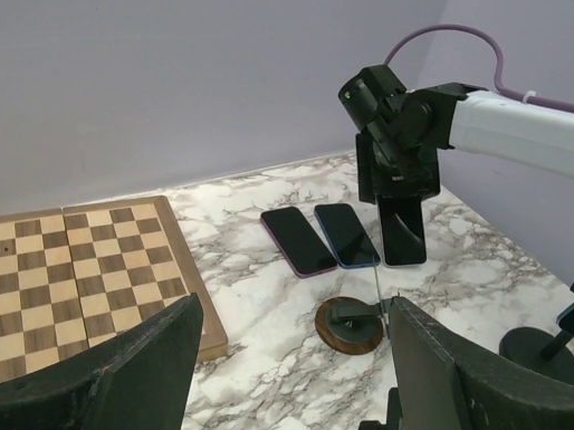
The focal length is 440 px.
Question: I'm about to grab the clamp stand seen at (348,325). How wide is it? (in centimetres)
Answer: roughly 9.0 cm

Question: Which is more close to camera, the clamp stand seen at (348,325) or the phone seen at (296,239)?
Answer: The clamp stand is nearer.

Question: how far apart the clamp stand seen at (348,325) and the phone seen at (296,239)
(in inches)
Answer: roughly 7.0 in

